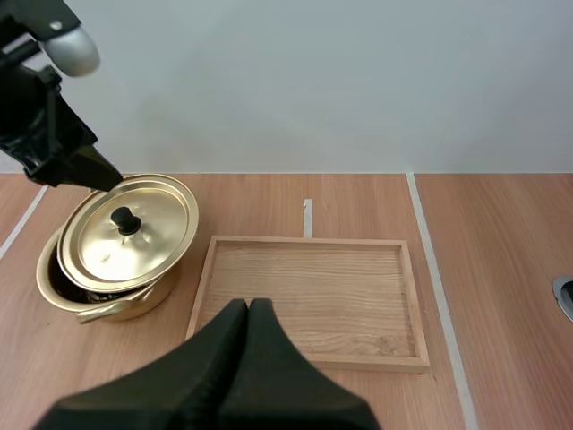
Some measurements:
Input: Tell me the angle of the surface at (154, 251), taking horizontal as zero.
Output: Approx. 4°
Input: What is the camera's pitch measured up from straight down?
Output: Approx. 40°
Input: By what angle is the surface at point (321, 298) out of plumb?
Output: Approx. 90°
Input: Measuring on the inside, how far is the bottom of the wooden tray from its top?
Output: Approx. 0.016 m
